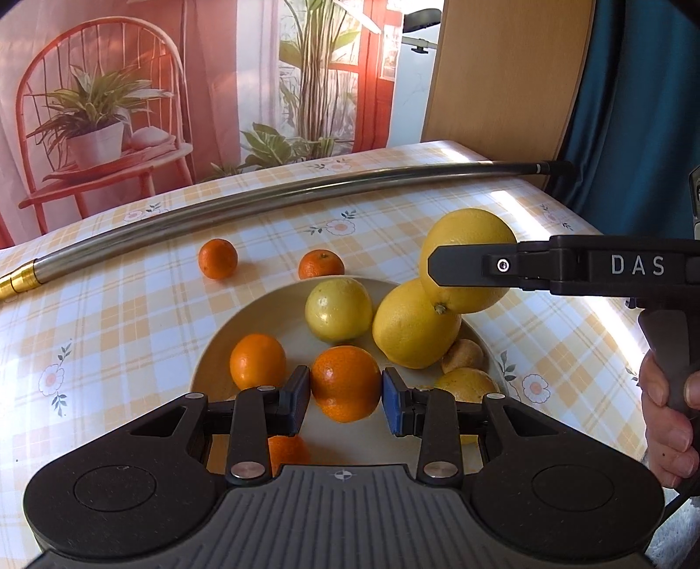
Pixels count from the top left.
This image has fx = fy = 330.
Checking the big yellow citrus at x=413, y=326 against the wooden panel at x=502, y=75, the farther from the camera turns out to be the wooden panel.
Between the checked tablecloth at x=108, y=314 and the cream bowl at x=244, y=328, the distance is 14.4 cm.
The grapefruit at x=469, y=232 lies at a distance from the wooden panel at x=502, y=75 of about 61.0 cm.
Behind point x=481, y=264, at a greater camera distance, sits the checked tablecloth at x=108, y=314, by 10.7 cm.
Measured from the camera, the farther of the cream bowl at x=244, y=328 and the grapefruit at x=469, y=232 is the cream bowl.
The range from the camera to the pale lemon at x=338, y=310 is 20.7 cm.
